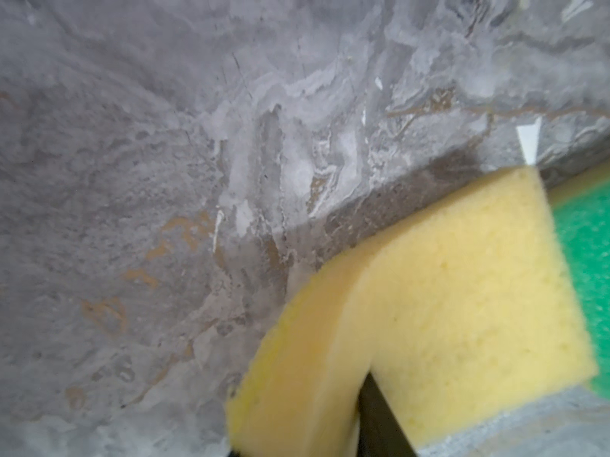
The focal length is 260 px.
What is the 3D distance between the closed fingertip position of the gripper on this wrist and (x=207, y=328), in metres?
0.05

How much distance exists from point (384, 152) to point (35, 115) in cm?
11.7

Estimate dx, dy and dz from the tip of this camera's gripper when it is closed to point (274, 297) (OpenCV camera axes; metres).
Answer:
(-0.017, -0.028, 0.003)

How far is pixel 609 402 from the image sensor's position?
10.3 centimetres

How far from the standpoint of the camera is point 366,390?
7.7 cm

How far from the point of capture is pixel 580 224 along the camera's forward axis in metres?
0.08

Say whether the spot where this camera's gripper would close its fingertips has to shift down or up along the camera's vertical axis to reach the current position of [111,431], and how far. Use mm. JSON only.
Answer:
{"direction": "down", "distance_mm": 21}

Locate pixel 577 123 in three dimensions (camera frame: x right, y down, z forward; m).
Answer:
(0.103, -0.037, 0.091)

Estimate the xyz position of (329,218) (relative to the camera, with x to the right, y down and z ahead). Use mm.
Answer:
(9, -3, 94)

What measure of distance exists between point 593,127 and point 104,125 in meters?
0.18

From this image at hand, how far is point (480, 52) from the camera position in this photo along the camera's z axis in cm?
8.8

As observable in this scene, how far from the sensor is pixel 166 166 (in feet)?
0.30

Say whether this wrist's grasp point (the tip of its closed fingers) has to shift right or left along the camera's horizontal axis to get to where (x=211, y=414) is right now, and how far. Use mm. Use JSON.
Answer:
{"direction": "left", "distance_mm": 43}

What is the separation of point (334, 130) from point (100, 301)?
0.10m

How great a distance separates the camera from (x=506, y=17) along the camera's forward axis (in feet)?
0.28

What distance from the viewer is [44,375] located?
0.10m

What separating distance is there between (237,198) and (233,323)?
0.04 meters

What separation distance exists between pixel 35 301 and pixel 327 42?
0.436ft

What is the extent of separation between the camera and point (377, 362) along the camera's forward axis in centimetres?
8.5

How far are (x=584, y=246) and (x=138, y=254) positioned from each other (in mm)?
156

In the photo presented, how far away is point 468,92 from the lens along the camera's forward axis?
8.9cm

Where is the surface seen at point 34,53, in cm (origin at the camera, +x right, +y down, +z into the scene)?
(-8.6, -5.2, 8.8)
